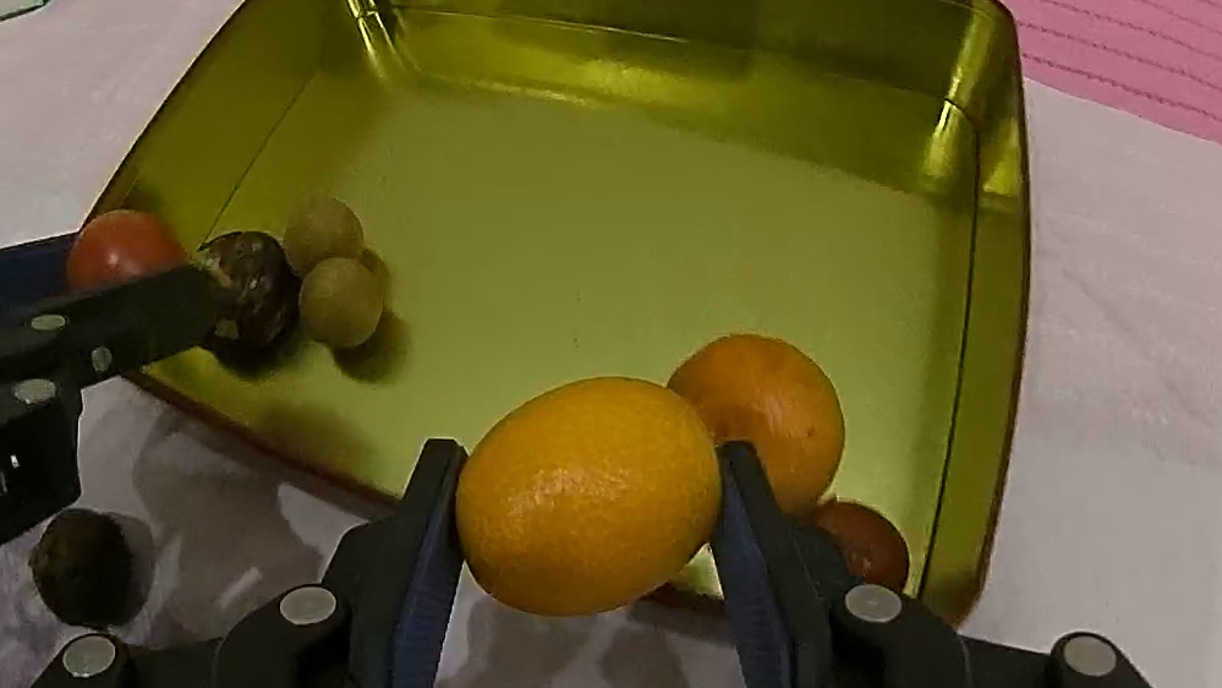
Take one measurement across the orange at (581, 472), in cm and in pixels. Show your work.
Physical size ≈ 3.3 cm
Opposite edges: (560, 387), (615, 607)
Size in the image = √((615 - 560)² + (607 - 387)²) = 227 px
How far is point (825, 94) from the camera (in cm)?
23.2
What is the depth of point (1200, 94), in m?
0.217
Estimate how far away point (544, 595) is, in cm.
9.9
